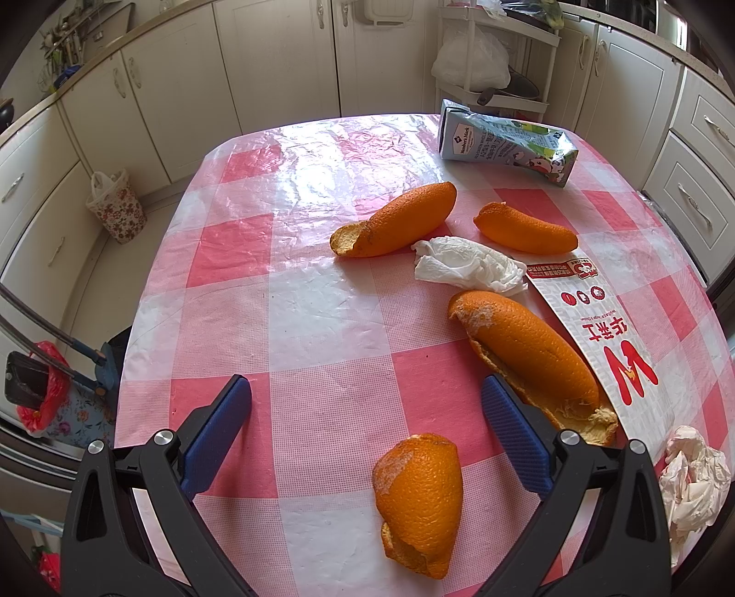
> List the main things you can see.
Orange peels, crumpled tissues, a carton, a paper bag, a checked tablecloth, cabinets
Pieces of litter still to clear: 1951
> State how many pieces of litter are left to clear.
There are 1951 pieces of litter left to clear.
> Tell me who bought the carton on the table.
Can't tell from the photo
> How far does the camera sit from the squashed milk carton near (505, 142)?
About 17.7 cm.
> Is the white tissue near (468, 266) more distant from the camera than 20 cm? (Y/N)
N.
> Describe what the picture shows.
A gripper with two blue-padded fingers reaches over a kitchen table littered with orange peels, crumpled tissues and used packaging.
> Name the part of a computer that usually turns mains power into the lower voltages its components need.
The power supply unit
